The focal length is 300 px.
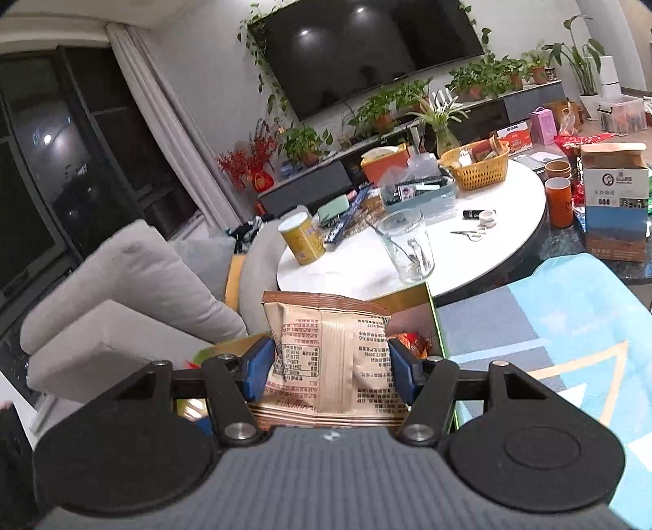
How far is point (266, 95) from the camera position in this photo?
6.521ft

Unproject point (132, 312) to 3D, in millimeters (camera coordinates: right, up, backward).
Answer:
(-306, -65, -395)

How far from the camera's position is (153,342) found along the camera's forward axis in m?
0.415

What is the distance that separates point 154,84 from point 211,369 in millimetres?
2485

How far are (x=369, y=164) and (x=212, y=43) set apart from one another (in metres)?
1.904

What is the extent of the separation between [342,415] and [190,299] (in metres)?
0.466

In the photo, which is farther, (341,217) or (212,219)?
(212,219)

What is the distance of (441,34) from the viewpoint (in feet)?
5.422

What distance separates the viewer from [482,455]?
0.045 meters

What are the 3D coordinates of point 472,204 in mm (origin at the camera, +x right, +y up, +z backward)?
(334, 156, -644)

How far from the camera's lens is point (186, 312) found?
49.5cm

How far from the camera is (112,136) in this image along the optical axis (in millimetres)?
1447

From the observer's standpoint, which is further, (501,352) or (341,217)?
(341,217)

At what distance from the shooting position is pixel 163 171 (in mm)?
1888

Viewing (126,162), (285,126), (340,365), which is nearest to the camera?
(340,365)

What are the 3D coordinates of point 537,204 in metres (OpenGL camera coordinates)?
(0.448, 0.145, -0.531)

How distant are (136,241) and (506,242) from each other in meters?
0.639

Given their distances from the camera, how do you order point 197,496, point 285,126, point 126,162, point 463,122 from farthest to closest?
point 285,126 → point 463,122 → point 126,162 → point 197,496

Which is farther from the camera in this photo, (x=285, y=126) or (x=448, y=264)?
(x=285, y=126)

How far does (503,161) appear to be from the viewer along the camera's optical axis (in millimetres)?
630

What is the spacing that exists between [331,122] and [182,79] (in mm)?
1294

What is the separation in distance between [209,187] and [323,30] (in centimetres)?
146.2

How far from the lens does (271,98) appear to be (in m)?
2.003
